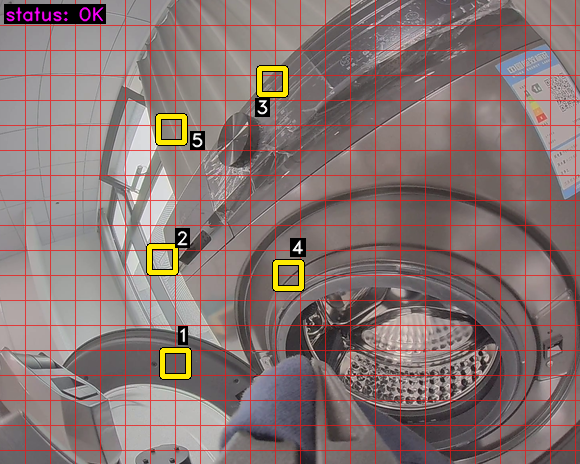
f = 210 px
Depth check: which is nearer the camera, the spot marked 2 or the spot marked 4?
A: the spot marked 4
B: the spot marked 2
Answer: A
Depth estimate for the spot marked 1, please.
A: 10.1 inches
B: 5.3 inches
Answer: A
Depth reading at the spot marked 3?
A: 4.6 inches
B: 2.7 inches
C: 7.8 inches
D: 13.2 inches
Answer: C
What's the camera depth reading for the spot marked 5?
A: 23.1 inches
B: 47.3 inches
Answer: B
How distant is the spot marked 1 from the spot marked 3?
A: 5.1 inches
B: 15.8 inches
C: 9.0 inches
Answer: B
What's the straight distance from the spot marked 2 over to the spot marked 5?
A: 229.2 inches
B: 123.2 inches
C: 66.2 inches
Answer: C
